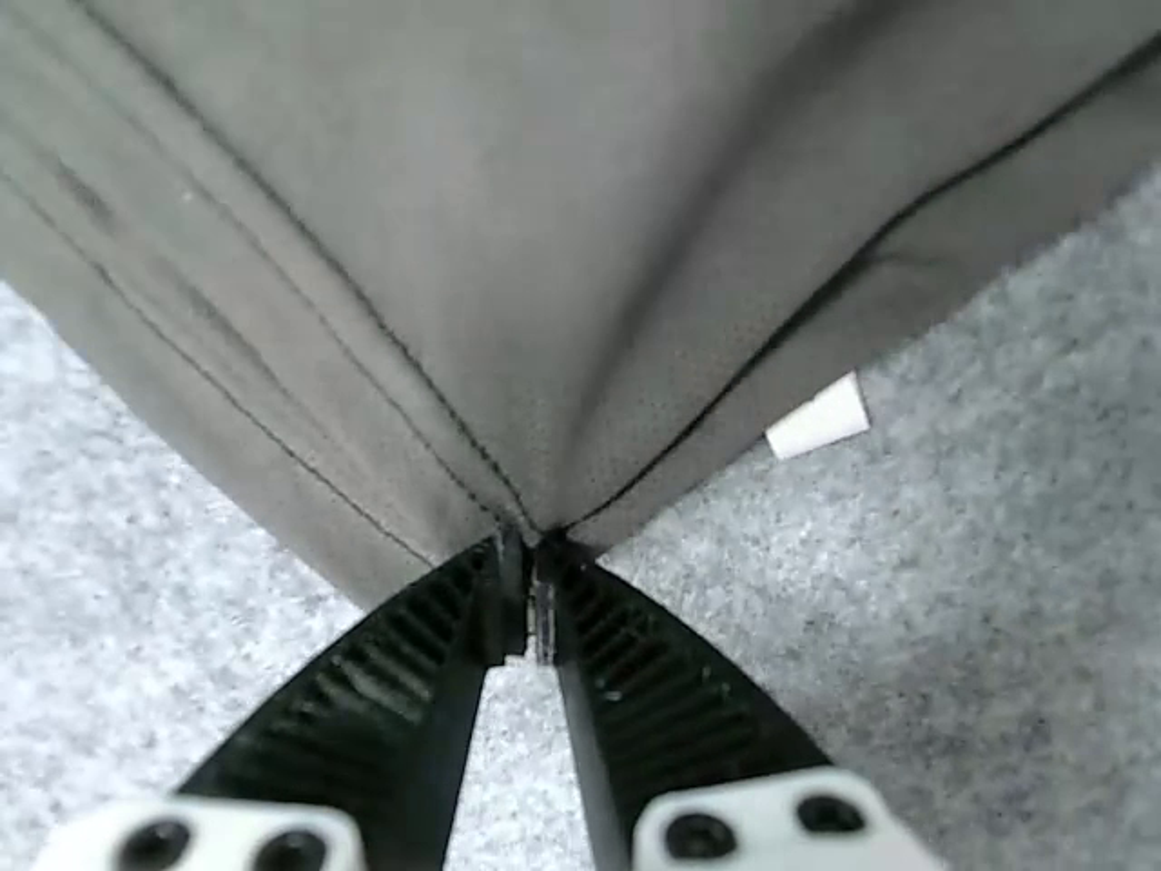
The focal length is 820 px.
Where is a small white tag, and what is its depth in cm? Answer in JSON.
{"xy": [817, 418], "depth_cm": 11.8}
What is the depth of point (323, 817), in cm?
9.0
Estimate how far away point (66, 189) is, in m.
0.117
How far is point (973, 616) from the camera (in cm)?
12.4
